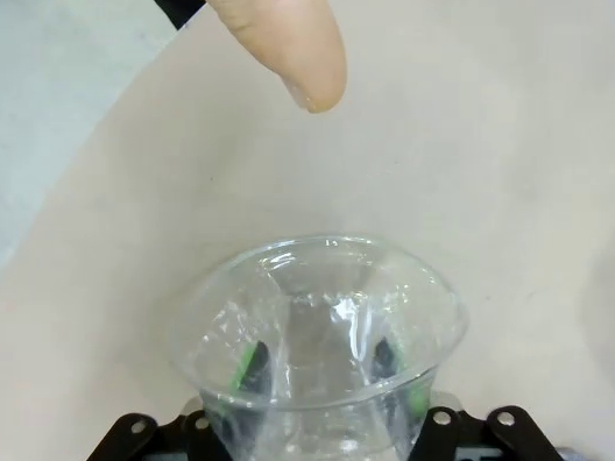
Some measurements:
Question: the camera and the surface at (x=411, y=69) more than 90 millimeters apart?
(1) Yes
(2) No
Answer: 1

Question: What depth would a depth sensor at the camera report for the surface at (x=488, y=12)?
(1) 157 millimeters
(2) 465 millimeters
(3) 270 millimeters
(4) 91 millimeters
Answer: 1

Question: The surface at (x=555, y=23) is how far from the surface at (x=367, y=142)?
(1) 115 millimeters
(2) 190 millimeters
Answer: 1

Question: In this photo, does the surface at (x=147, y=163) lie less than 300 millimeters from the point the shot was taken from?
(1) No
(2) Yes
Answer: 2

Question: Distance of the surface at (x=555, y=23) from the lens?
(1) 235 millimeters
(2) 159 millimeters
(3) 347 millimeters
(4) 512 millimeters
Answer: 2

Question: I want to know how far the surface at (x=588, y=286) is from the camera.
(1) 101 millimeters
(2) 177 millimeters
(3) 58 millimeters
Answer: 2

